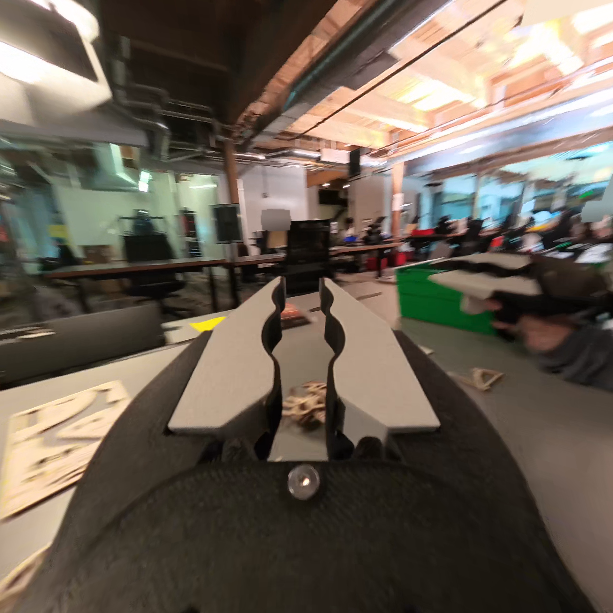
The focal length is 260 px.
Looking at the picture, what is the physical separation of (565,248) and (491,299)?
3857 millimetres

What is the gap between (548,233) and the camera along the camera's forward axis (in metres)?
3.48

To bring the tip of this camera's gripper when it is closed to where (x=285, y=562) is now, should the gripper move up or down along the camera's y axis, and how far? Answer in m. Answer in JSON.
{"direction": "down", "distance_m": 0.056}

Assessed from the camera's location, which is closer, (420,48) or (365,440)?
(365,440)

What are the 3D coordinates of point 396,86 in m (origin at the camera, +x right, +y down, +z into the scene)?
(1.632, -3.978, 4.654)

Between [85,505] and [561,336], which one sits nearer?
[85,505]

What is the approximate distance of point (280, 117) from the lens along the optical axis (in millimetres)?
3858

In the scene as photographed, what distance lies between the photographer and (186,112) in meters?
4.33

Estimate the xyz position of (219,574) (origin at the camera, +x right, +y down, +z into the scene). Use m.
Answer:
(-0.013, 0.041, 0.040)

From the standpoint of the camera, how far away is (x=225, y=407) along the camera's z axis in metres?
0.07

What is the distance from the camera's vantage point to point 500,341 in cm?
39.5

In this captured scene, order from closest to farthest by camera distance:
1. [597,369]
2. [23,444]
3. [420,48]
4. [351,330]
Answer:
[351,330]
[23,444]
[597,369]
[420,48]

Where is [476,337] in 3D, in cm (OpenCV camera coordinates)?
(27.5, 5.1, 41.6)

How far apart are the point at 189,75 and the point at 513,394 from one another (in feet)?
16.93

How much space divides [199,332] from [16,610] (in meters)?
0.51

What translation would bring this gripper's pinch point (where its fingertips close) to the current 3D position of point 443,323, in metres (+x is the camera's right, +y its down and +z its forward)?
(0.254, 0.047, 0.325)

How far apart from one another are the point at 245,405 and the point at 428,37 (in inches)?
211.60

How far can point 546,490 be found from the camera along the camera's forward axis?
0.17 m

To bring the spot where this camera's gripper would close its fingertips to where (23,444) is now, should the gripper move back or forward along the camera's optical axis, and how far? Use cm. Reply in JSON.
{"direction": "forward", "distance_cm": 8.8}

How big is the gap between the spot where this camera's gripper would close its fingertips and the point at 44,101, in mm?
728

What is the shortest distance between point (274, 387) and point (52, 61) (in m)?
0.54

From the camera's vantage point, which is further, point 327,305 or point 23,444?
point 23,444

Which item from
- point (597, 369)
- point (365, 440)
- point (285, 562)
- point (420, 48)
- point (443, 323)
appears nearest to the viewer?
point (285, 562)

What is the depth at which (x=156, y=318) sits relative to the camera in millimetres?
541

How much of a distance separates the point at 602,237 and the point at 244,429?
4257 mm

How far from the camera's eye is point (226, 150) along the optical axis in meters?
4.71

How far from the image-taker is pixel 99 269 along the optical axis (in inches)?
75.06
